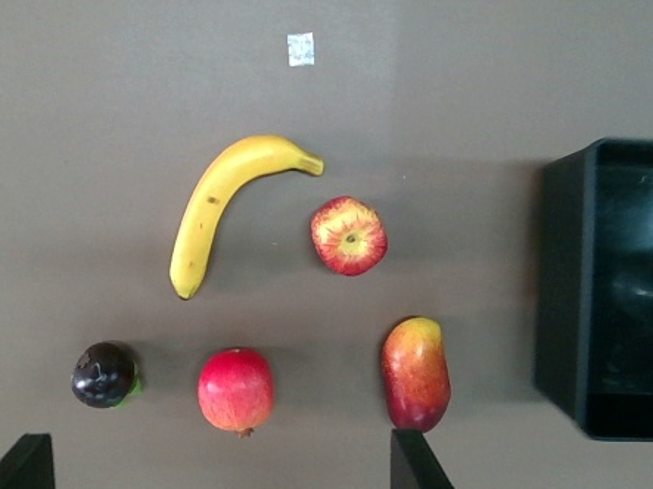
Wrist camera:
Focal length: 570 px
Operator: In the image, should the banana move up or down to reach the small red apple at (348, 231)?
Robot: down
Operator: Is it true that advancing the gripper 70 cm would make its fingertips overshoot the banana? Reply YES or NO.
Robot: YES
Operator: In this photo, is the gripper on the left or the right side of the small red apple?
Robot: left
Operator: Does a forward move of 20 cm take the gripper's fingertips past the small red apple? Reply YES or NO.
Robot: NO
